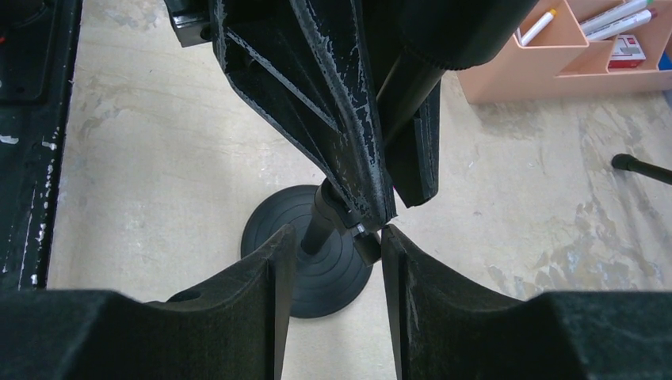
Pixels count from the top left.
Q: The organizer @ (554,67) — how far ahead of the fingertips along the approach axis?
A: 24.1 cm.
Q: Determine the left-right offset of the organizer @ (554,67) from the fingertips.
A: 22.0 cm right.
